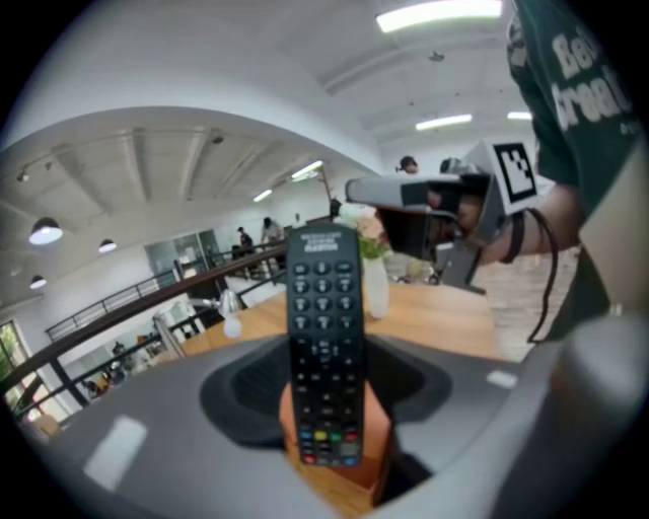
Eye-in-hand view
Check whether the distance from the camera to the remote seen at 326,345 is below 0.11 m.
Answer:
Yes
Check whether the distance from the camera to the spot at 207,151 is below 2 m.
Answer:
No
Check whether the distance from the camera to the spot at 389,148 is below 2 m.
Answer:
No
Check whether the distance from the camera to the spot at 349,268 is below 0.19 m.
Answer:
Yes
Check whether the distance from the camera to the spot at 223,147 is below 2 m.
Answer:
No
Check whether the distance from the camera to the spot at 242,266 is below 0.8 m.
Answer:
No
